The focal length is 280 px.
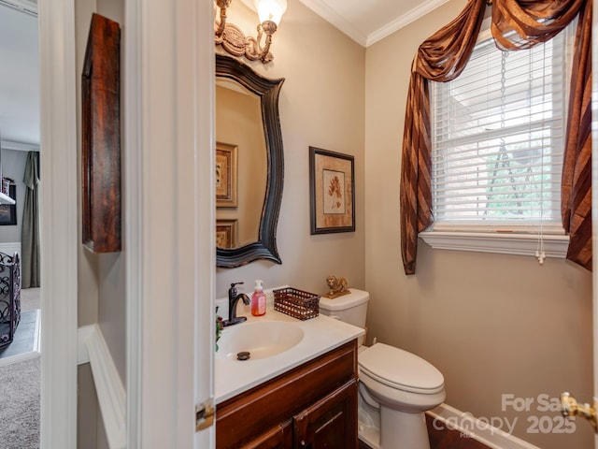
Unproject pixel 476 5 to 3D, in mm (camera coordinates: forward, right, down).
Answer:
(1466, 935, -1157)

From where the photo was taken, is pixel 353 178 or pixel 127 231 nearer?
pixel 127 231

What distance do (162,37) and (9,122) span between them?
5.25 m

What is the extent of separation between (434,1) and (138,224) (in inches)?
84.2

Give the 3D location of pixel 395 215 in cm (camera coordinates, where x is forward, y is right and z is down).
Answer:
(194, 67, -6)

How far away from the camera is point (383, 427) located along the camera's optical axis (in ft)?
4.84

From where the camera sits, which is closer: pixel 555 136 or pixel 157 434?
pixel 157 434

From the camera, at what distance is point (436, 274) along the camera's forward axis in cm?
175

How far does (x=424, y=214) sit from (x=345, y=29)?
1.39 metres

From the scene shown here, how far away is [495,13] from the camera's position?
4.61 feet

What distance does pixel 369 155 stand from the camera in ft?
6.86

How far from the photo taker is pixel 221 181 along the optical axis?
1359 mm

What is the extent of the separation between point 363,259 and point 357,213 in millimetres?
355

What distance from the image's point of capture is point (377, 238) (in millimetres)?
2053

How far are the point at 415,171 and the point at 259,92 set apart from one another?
41.0 inches

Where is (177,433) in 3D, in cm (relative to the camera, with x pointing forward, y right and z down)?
(49, -22, 37)

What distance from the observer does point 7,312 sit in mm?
2850

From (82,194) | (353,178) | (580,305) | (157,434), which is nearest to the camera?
(157,434)

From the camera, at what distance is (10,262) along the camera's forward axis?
116 inches

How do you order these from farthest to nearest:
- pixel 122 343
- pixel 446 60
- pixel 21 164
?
pixel 21 164, pixel 446 60, pixel 122 343

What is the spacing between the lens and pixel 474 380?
1.62m

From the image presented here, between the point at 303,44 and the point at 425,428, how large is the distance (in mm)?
2256

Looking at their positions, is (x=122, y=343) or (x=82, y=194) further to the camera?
(x=82, y=194)
